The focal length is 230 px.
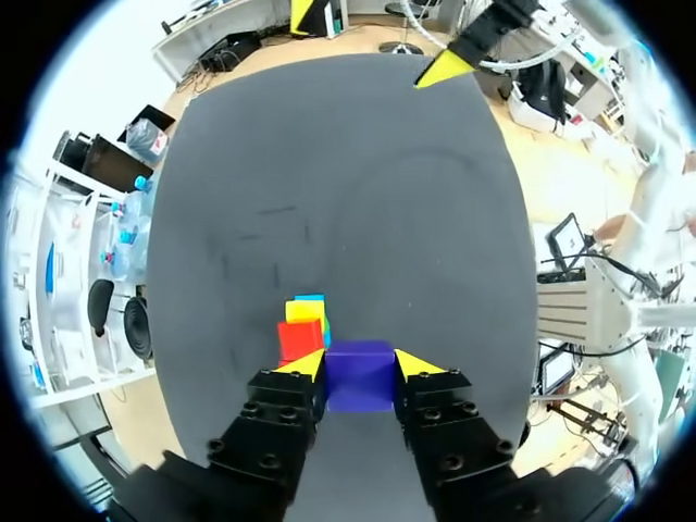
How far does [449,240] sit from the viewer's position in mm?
289

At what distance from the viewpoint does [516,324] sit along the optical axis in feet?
0.894

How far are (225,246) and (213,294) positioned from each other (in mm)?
74

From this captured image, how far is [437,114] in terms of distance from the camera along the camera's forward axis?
1.032ft

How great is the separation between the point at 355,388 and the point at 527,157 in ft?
5.561

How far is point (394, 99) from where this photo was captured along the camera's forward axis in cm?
32.0

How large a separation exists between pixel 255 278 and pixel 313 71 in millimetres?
422

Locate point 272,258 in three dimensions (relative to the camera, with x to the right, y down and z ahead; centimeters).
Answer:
(-11.6, -1.0, 29.4)

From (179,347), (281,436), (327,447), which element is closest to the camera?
(281,436)

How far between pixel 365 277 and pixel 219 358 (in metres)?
0.253

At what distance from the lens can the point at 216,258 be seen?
0.297 meters

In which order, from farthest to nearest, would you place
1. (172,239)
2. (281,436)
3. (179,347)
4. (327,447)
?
(172,239)
(179,347)
(327,447)
(281,436)

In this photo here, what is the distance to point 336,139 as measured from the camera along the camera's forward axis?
1.023 ft

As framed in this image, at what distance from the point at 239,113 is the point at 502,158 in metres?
0.492

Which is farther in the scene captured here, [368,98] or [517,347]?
[368,98]

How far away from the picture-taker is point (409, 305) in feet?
0.924

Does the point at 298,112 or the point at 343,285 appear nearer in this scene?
the point at 343,285

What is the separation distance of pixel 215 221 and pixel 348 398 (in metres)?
0.330

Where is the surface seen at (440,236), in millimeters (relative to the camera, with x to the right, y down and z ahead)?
(110, -39, 290)

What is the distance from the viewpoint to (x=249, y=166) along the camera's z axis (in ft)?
1.024

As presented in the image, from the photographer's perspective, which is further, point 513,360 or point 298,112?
point 298,112

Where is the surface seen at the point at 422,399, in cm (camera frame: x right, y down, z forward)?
(2.1, 4.4, 6.4)

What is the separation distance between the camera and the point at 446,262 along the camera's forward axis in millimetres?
286
